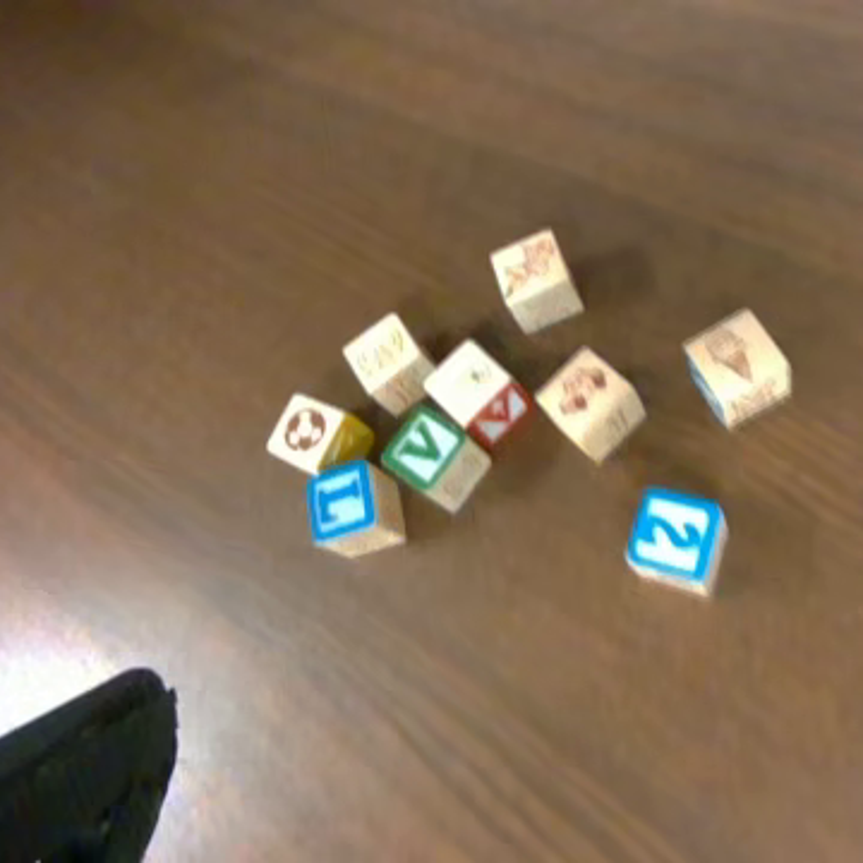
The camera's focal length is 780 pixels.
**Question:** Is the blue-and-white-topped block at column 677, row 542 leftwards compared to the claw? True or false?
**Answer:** False

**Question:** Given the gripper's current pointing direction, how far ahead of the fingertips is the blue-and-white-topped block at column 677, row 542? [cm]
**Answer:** Roughly 17.2 cm

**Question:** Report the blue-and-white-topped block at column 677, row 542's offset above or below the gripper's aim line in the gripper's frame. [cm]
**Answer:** Down 8.6 cm

